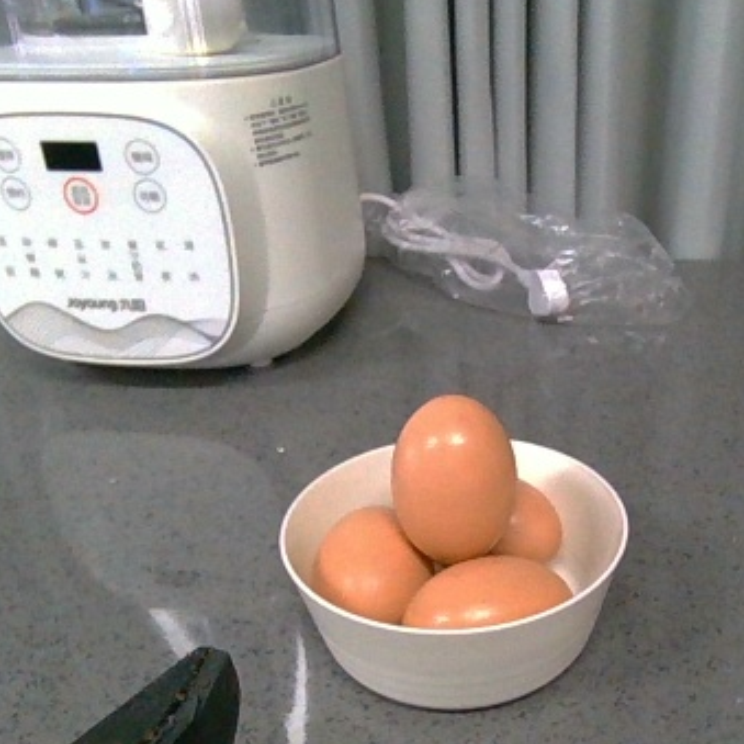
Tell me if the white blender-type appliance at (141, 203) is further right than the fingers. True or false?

False

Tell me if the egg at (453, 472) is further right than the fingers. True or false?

False

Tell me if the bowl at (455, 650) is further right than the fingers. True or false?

False

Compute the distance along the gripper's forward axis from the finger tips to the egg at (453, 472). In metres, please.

0.173 m or so.

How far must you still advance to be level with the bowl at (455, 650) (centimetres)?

Something like 12.5 cm.

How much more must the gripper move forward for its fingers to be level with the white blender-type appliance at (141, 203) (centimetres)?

Roughly 37.6 cm ahead of the tips.

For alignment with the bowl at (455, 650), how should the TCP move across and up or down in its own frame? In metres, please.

The gripper should go 0.023 m left and 0.107 m down.

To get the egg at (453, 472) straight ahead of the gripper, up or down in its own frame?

In the tool frame, pointing straight at the egg at (453, 472) requires the gripper to move down.

